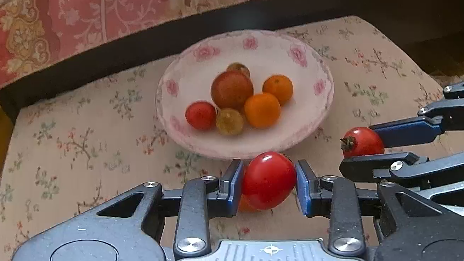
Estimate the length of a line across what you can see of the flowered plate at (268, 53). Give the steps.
Actual size ~ 17.6 cm
Edge pixels: (157, 114), (331, 74)
Apparent size = sqrt((331 - 157)**2 + (114 - 74)**2) = 179 px
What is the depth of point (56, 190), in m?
0.200
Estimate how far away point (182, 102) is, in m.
0.271
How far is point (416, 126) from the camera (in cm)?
14.9
